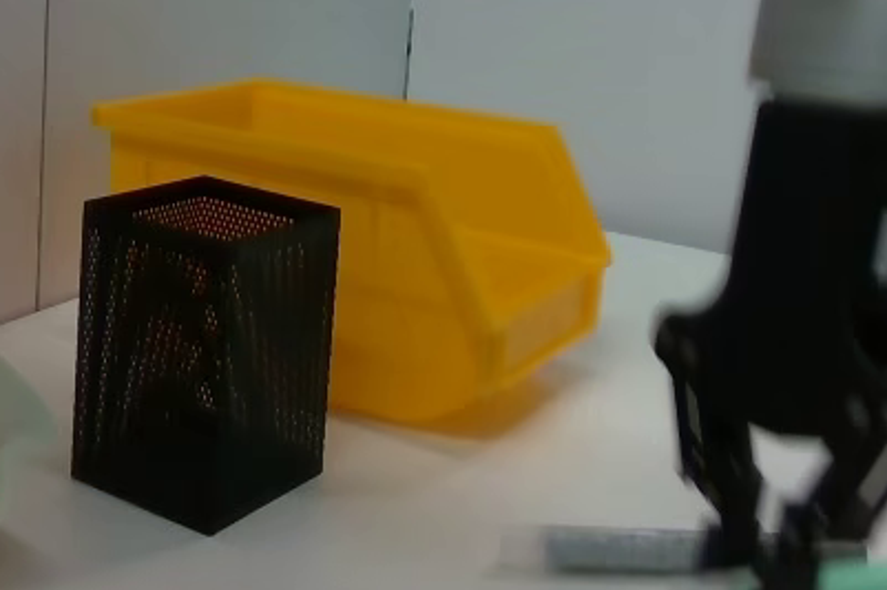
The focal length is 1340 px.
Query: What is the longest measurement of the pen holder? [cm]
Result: 13.9 centimeters.
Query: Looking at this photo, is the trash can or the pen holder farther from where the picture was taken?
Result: The trash can.
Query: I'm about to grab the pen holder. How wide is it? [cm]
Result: 9.7 centimeters.
